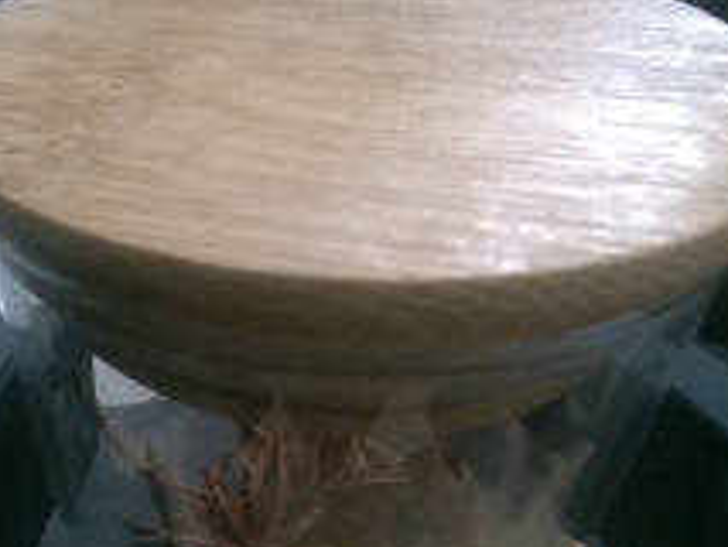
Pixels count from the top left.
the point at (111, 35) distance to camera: 0.077 m
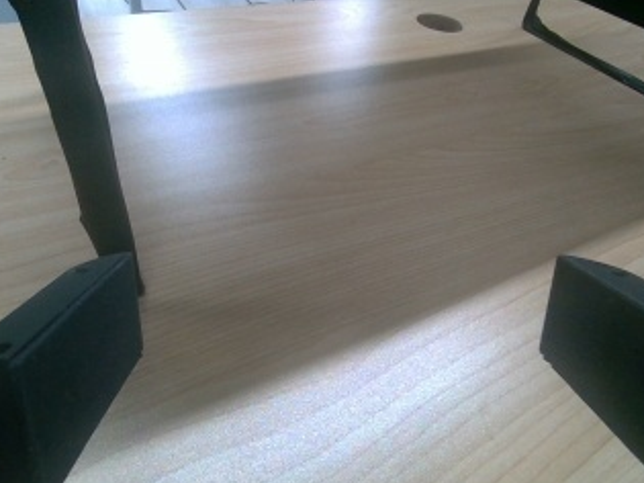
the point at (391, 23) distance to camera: 0.397 m
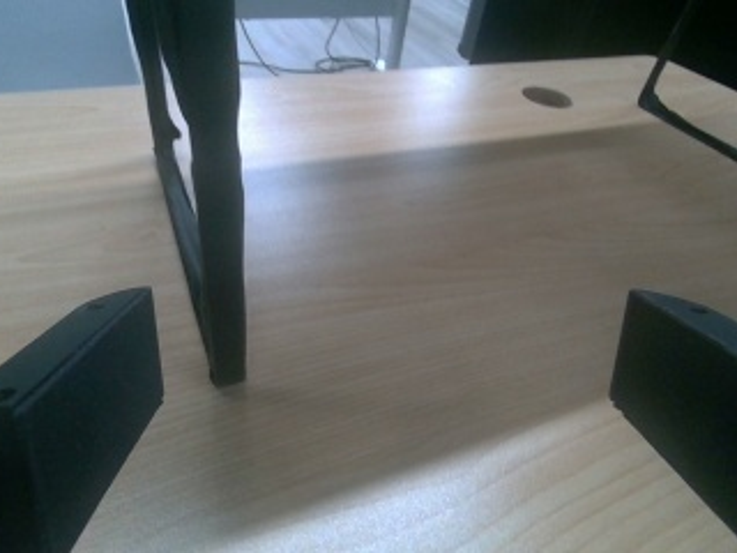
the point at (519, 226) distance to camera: 0.279 m
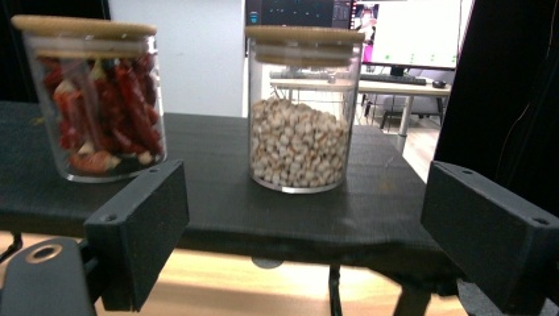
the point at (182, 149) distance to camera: 0.234 m
